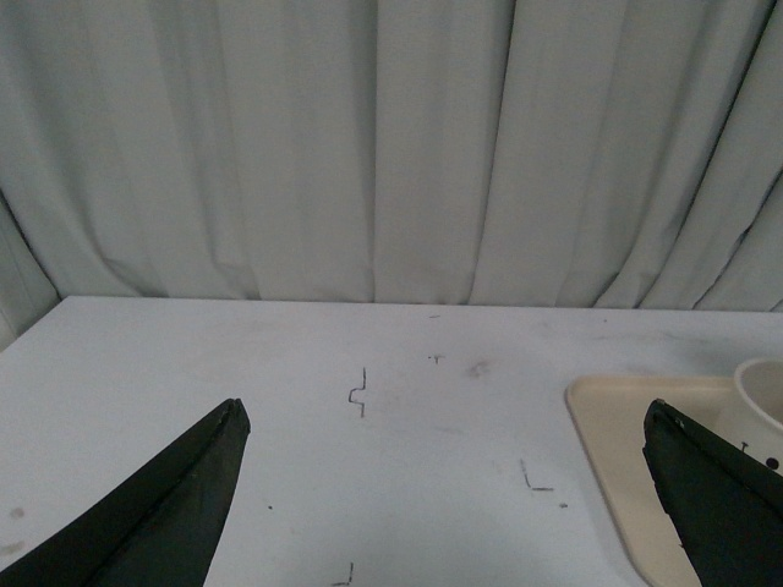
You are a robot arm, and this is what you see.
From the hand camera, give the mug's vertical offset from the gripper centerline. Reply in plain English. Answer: Target offset 171mm down.
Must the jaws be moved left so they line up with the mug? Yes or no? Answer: No.
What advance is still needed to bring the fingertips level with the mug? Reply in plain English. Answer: It's 169mm.
